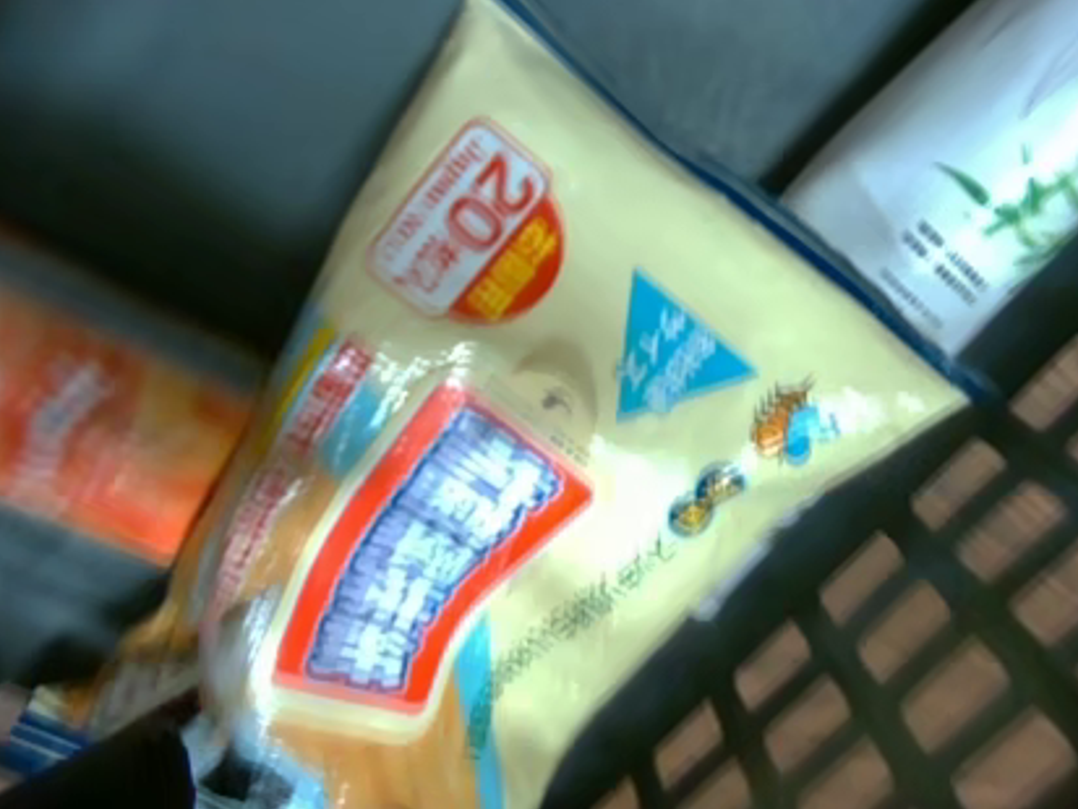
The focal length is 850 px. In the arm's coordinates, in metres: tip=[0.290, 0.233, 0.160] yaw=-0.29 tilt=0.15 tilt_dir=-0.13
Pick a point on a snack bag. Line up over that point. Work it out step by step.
Snack bag: at (591, 382)
Where the gripper would land: (547, 431)
Error right in the picture ≈ 0.010 m
Error up in the picture ≈ 0.010 m
Picture right, in the arm's axes = (cos(yaw), sin(yaw)) = (cos(-0.29), sin(-0.29)) = (0.958, -0.286)
Picture up, in the arm's axes = (-sin(yaw), cos(yaw)) = (0.286, 0.958)
Move = error right * picture right + error up * picture up = 0.010 * (0.958, -0.286) + 0.010 * (0.286, 0.958) = (0.012, 0.007) m
Target = tip + move = (0.290, 0.233) + (0.012, 0.007) = (0.302, 0.240) m
Distance to move = sqrt(0.012^2 + 0.007^2) = 0.014 m
Lined up to begin with (within 0.02 m)? 0.014 < 0.02, so yes
